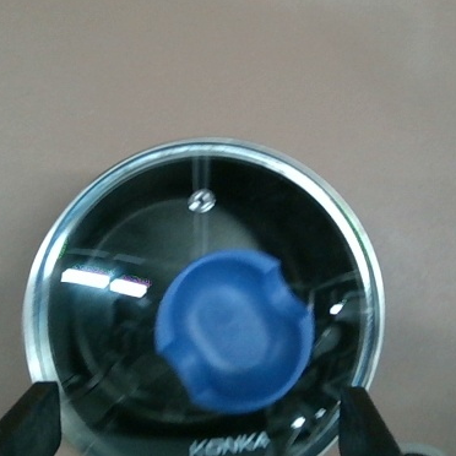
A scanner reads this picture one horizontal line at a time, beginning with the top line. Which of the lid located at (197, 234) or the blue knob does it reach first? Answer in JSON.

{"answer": "the lid"}

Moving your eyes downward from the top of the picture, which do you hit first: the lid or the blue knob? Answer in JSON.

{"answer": "the lid"}

